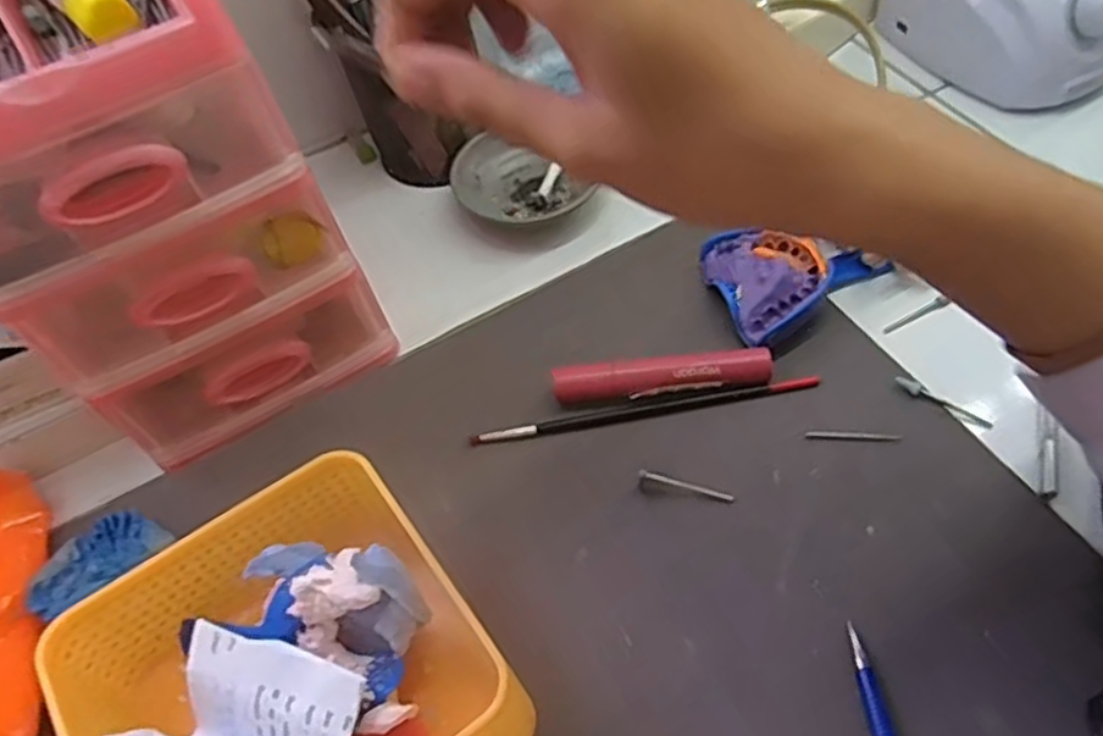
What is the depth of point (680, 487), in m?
0.37
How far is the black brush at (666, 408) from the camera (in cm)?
39.9
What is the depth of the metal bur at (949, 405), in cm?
39.1
